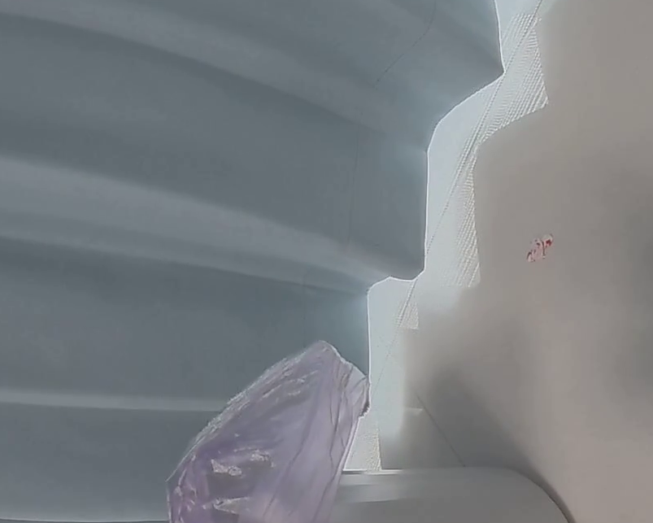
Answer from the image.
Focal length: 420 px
What's the distance to the point at (461, 301) from the camera position?
A. 10 inches
B. 29 inches
C. 17 inches
Answer: C. 17 inches
Is distance camera to the point at (460, 401) smaller than 20 inches?
A. Yes
B. No
Answer: A. Yes
Is it more than 3 inches from the camera to the point at (259, 445)?
A. No
B. Yes
Answer: B. Yes
ok so the point at (267, 394) and the point at (307, 216), which one is further away from the camera in this shot
A. the point at (267, 394)
B. the point at (307, 216)
Answer: B. the point at (307, 216)
Distance from camera: which is greater, the point at (501, 511) or the point at (294, 203)?
A. the point at (294, 203)
B. the point at (501, 511)
Answer: A. the point at (294, 203)
how far is the point at (460, 401) from the point at (294, 203) in real life
A. 10 inches
B. 21 inches
C. 5 inches
Answer: A. 10 inches
